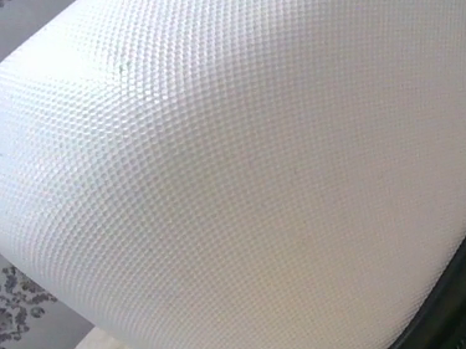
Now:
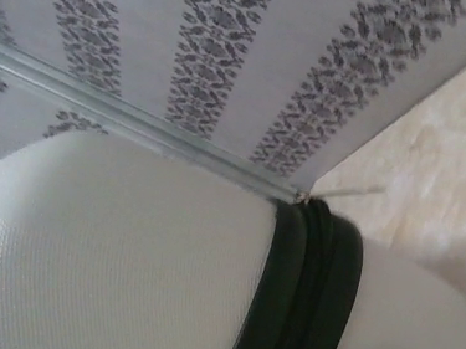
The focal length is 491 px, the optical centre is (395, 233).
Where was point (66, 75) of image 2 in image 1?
out of view
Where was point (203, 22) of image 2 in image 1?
out of view
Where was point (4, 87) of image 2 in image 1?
out of view
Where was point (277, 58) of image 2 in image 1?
out of view
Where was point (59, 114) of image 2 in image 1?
out of view
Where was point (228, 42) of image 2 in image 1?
out of view
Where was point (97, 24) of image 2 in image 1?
out of view
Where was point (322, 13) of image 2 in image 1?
out of view
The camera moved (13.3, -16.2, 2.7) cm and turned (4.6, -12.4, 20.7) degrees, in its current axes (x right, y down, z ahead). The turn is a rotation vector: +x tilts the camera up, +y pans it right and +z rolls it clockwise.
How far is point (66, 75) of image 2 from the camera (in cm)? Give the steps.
Match in image 1: out of view, so can't triangulate
Depth by eye ≈ 68.8 cm
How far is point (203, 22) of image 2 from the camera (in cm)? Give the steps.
Match in image 1: out of view, so can't triangulate
Depth by eye ≈ 48.9 cm
